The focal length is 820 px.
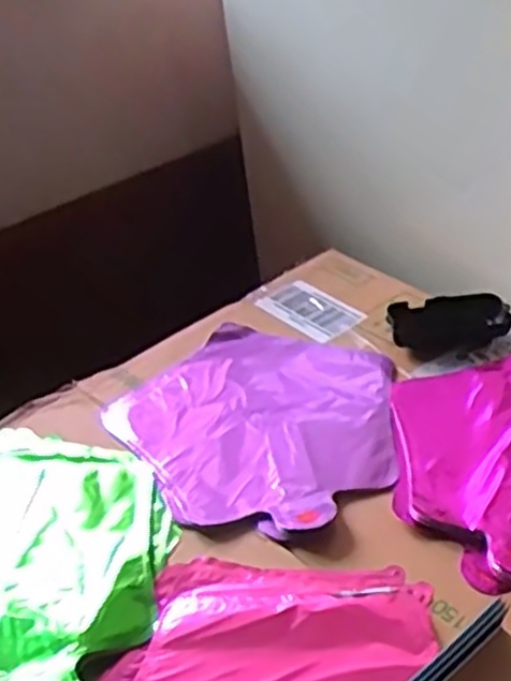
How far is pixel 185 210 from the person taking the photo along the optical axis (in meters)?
1.19

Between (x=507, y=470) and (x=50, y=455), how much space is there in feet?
1.22

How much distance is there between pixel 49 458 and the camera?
2.242 ft

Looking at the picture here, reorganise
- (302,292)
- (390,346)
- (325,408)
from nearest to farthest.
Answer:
(325,408) → (390,346) → (302,292)

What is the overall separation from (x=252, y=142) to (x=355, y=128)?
0.627ft

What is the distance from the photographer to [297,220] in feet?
4.09

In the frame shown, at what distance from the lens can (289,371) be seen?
723mm

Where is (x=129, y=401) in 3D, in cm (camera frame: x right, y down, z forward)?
(-11.0, 5.6, 73.2)

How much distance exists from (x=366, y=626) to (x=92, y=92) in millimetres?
898

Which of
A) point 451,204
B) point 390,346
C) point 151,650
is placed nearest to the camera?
point 151,650

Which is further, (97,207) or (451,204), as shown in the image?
(451,204)

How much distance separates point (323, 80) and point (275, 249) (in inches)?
9.25

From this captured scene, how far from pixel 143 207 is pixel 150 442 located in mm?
551

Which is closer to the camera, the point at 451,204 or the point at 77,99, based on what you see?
the point at 77,99

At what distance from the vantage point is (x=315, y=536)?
57.2 cm

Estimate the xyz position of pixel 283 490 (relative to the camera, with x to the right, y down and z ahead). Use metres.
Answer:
(0.021, 0.114, 0.611)

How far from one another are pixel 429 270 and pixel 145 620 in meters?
1.00

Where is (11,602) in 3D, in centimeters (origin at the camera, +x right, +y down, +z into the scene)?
(-16.6, 17.8, 55.1)

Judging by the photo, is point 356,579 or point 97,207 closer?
point 356,579

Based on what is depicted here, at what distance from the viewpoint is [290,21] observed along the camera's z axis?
1.14 m

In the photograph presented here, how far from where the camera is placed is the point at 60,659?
50.5 centimetres

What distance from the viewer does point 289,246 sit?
4.079 ft

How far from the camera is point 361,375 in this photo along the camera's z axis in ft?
2.32
